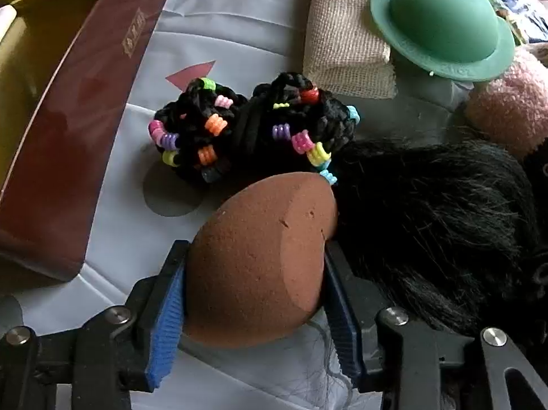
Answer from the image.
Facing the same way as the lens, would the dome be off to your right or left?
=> right
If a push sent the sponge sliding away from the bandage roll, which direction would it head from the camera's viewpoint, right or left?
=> left
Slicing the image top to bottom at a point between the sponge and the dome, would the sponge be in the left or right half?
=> left
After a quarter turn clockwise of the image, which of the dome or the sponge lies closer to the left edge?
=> the sponge
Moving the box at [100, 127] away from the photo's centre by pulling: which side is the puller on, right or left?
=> left
